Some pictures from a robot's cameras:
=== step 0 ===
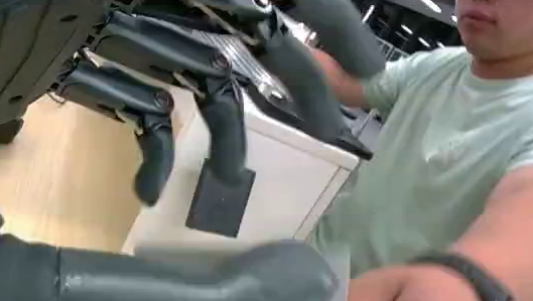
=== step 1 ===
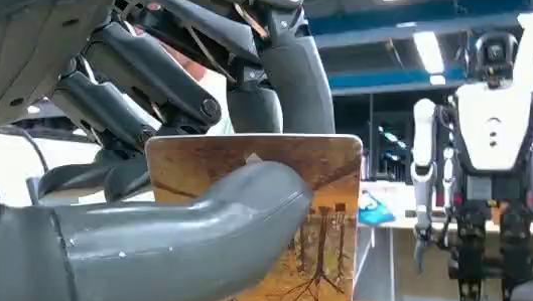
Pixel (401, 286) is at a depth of 253.7 cm.
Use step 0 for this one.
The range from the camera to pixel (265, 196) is 47.6 cm.
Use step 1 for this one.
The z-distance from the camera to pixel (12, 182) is 49.1 cm.
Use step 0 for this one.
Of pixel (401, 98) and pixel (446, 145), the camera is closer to pixel (446, 145).
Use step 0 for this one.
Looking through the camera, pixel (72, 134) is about 71.6 cm away.
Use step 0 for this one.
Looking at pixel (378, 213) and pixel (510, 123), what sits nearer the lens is pixel (510, 123).
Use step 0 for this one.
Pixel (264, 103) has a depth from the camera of 44.7 cm.
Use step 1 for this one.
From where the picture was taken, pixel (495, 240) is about 180.8 cm away.
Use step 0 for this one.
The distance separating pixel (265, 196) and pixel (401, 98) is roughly 42.8 cm.
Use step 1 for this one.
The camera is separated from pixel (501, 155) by 164.3 cm.
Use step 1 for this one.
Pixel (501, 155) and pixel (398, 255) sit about 111.0 cm from each other.
